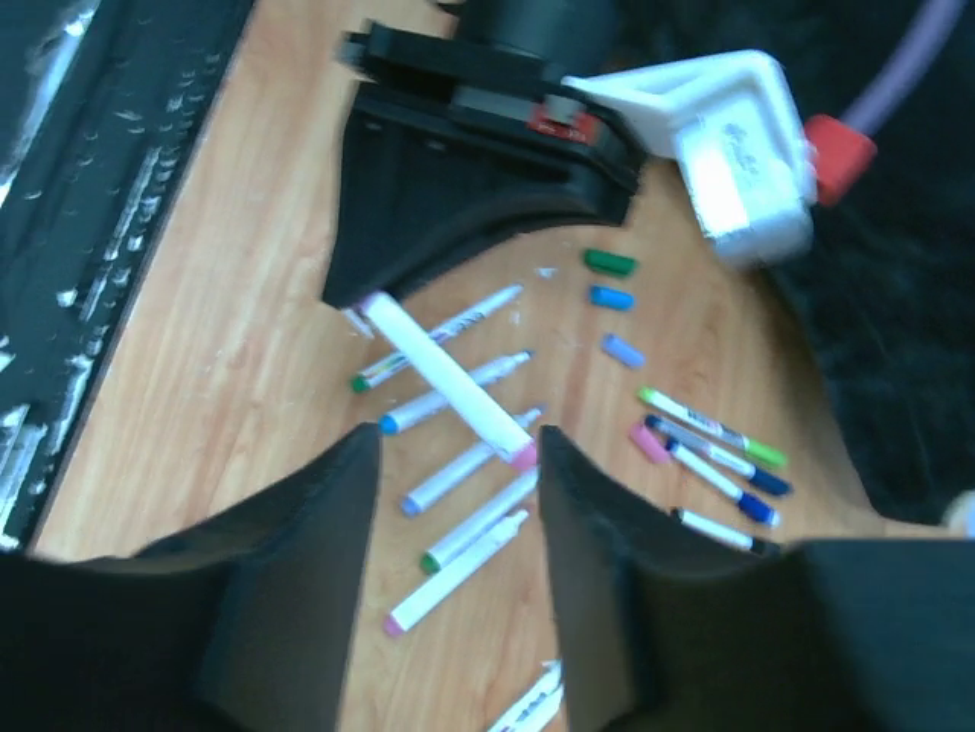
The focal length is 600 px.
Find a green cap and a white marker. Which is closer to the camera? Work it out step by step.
Green cap: pixel (764, 453), depth ≈ 45.2 cm
White marker: pixel (431, 593), depth ≈ 33.4 cm
Comparison: 33.4 < 45.2
Answer: white marker
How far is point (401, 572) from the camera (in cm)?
33.9
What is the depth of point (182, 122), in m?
0.329
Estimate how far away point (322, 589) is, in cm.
9.7
